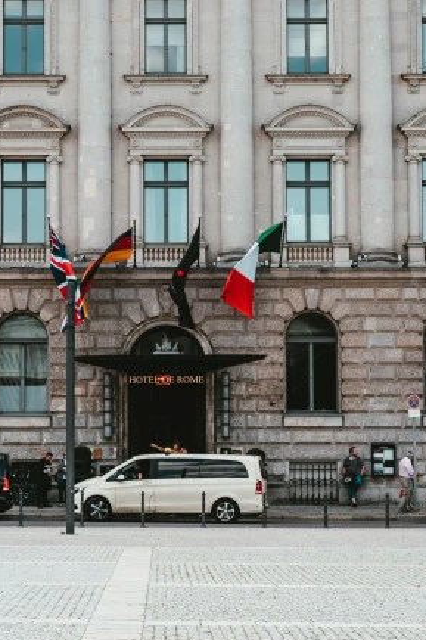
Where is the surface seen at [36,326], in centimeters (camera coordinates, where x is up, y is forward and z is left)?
(-20, 4696, 538)

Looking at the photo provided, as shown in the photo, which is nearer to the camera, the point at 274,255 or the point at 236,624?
the point at 236,624

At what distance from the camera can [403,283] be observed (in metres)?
47.0

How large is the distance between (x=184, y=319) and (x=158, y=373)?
6.48 feet

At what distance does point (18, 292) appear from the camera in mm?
46691

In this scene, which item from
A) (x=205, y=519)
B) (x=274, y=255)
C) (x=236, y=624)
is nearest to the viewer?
(x=236, y=624)

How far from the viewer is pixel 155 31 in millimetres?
48643

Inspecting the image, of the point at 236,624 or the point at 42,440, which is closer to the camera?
the point at 236,624

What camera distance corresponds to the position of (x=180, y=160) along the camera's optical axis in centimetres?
4808

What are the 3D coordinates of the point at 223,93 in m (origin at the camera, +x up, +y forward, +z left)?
(6.99, 47.77, -0.32)

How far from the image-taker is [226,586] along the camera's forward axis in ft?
71.7

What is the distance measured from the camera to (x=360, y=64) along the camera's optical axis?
158ft

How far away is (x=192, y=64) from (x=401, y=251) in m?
8.72

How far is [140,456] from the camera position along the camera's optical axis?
41217 mm

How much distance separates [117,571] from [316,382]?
23.8 metres

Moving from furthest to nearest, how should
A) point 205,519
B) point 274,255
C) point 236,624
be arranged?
point 274,255 > point 205,519 > point 236,624

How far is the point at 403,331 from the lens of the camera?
4687cm

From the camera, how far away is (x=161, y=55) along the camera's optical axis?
4856 centimetres

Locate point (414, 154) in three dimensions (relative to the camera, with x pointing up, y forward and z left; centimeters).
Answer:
(513, 4804, -624)

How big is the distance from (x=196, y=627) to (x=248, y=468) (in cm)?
2400

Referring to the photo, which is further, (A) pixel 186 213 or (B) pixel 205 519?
(A) pixel 186 213

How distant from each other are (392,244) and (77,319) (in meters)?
11.8

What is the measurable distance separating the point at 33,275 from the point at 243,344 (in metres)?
6.70
